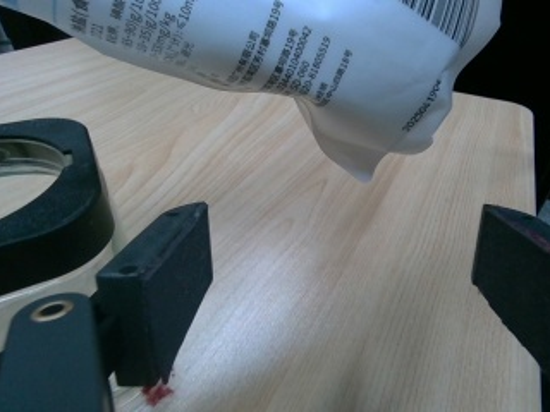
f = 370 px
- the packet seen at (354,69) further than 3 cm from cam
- Yep.
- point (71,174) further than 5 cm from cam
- Yep.
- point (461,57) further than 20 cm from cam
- Nope.
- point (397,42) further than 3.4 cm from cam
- Yep.
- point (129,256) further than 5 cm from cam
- Yep.
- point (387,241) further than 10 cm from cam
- Yep.
